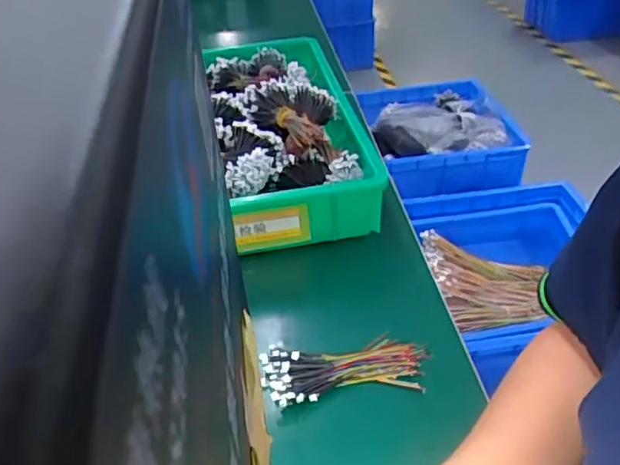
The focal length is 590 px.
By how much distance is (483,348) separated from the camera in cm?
88.6

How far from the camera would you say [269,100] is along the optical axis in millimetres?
659

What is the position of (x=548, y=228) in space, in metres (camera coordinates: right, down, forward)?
(0.462, -0.008, 1.141)

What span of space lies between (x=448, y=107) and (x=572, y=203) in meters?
0.481

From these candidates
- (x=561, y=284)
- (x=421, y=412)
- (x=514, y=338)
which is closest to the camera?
(x=561, y=284)

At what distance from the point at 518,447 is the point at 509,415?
2.4cm

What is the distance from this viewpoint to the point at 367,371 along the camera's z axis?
1.539 ft

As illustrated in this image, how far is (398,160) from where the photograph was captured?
4.300ft

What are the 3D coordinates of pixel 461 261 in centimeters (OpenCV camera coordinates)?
(28.2, 5.3, 109.6)

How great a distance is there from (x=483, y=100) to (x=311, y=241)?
3.303 ft

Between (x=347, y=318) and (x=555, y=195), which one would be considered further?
(x=555, y=195)

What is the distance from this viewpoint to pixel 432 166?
1293 mm

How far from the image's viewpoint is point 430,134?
4.617ft

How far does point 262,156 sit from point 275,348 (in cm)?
20.1

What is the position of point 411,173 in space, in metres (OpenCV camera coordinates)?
(0.222, -0.130, 1.291)

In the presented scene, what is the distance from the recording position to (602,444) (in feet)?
0.946

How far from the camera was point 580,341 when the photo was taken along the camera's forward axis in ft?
1.256

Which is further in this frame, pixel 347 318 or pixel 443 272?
pixel 443 272

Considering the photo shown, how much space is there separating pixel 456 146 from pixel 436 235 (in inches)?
12.17

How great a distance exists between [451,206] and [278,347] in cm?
75.6

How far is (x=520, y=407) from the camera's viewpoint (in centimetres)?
36.3

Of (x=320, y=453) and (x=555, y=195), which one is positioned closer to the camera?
(x=320, y=453)

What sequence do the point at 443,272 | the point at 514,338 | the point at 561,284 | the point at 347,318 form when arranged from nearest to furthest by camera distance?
the point at 561,284 < the point at 347,318 < the point at 514,338 < the point at 443,272
